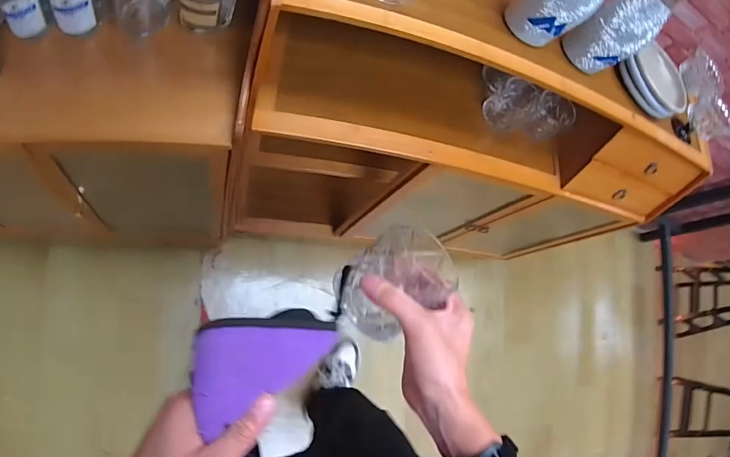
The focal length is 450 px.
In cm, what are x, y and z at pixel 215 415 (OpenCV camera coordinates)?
(-9.0, 10.7, 23.9)

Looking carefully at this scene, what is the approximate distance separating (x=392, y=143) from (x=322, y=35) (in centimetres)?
22.9

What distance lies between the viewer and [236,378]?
0.835 ft

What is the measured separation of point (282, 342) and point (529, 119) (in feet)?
2.330

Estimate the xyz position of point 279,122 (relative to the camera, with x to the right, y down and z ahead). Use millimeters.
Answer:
(-130, -165, 671)

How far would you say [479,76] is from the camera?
820 mm

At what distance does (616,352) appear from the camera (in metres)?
1.712

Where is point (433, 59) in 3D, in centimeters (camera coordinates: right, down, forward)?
(12.0, -31.4, 78.2)

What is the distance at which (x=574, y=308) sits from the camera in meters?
1.685

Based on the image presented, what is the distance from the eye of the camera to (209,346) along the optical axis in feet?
0.837

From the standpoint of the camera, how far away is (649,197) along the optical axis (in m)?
0.862

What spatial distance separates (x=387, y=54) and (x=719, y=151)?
1.037 m

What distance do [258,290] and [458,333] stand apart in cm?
100.3

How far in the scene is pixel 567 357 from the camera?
1603 mm

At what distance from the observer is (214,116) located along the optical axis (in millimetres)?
624

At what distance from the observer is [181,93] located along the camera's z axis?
628 mm
